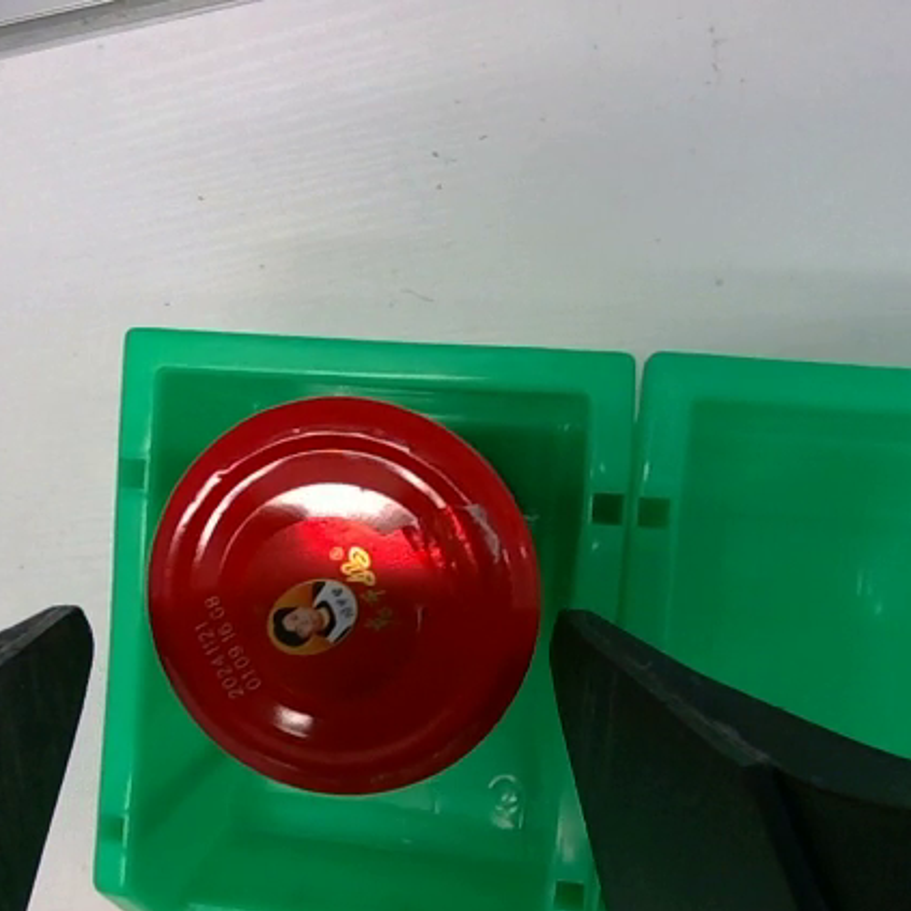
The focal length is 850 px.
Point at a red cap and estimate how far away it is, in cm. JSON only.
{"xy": [347, 593], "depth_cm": 13.4}
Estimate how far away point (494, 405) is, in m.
0.204
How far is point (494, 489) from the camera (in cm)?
13.4
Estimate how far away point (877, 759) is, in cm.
8.3
